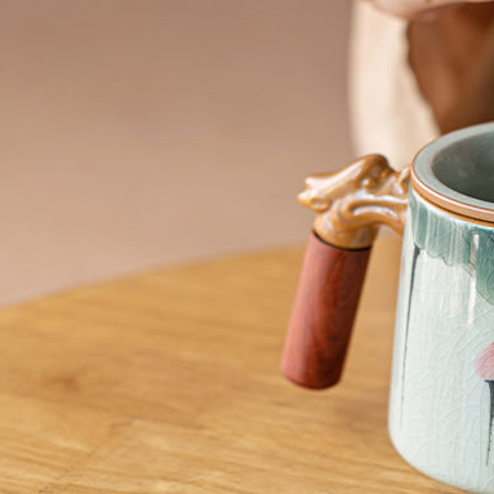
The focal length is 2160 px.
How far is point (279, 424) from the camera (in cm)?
68.2
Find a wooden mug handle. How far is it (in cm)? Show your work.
Position in the image: (338, 263)
Opposite edges: (302, 385), (372, 155)
Apparent size = sqrt((372 - 302)^2 + (385 - 155)^2) = 240 px
Physical size: about 7.3 cm
Distance = focal length * physical size / apparent size = 2160 * 7.3 / 240 = 65.7 cm
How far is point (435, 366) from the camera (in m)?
0.614
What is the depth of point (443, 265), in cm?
60.7
